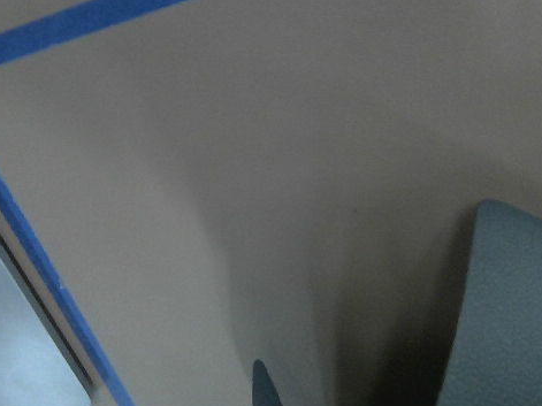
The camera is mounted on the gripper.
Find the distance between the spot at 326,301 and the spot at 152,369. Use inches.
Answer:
about 4 inches
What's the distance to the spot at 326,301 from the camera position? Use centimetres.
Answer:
about 22 centimetres
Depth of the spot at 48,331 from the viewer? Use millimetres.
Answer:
about 251 millimetres
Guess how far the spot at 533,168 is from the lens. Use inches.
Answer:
about 7 inches
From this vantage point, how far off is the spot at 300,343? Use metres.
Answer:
about 0.24 metres
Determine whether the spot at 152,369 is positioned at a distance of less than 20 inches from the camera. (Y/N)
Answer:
Y
